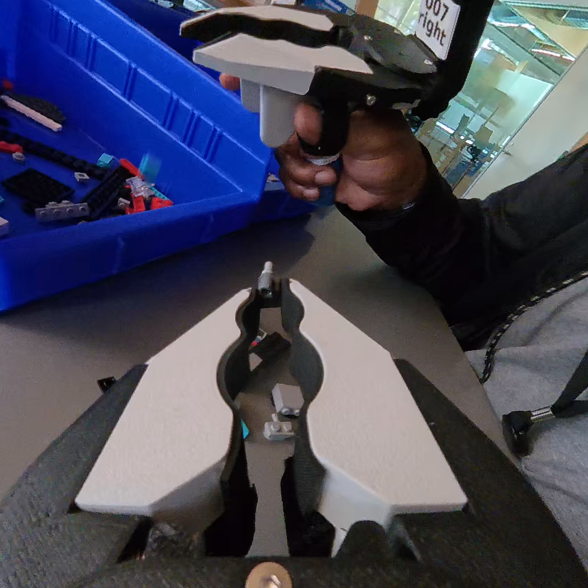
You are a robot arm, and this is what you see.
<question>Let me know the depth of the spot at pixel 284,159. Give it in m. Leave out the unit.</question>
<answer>0.312</answer>
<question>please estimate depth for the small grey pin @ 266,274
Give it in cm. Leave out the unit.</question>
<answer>14.4</answer>
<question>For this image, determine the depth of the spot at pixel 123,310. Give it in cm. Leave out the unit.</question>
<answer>22.3</answer>
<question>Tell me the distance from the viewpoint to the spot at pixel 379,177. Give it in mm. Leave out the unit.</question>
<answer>312</answer>
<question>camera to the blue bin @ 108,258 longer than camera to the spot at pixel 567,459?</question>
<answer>no</answer>
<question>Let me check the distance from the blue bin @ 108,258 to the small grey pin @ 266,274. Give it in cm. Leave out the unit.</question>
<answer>10.1</answer>
